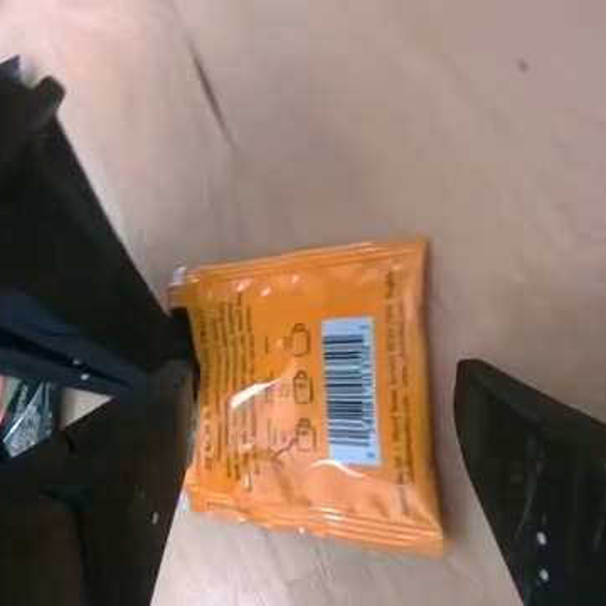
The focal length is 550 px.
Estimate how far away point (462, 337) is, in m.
0.10
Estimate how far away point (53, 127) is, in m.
0.11
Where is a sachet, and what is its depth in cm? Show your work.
Pixel: (315, 396)
Endpoints: (296, 252), (316, 535)
Size in pixels = √((316 - 296)² + (535 - 252)²) = 284 px
Actual size ≈ 6.2 cm
Depth = focal length × actual size / size in pixels = 550 × 6.2 / 284 = 12.0 cm
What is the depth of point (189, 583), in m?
0.14
